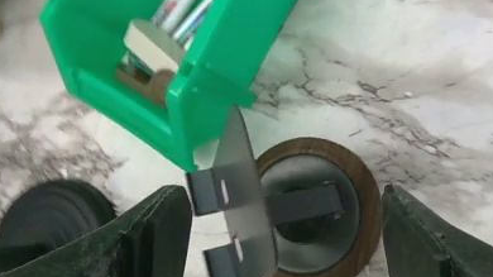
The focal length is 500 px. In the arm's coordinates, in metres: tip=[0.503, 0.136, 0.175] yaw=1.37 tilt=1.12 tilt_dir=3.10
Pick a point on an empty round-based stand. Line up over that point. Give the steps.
Empty round-based stand: pixel (305, 218)
Spot straight below the gripper: (375, 220)
Gap right in the image: about -0.032 m
Gap up in the image: about 0.001 m
Image right, in the arm's axes = (cos(yaw), sin(yaw)) = (cos(1.37), sin(1.37)) = (0.199, 0.980)
Image up, in the arm's axes = (-sin(yaw), cos(yaw)) = (-0.980, 0.199)
Move = gap right * image right + gap up * image up = -0.032 * (0.199, 0.980) + 0.001 * (-0.980, 0.199) = (-0.007, -0.031) m
New position = tip + move = (0.503, 0.136) + (-0.007, -0.031) = (0.496, 0.105) m
Distance to move = sqrt((-0.007)^2 + (-0.031)^2) = 0.032 m
Lined up before moving (within 0.02 m)? 0.032 >= 0.02, so no
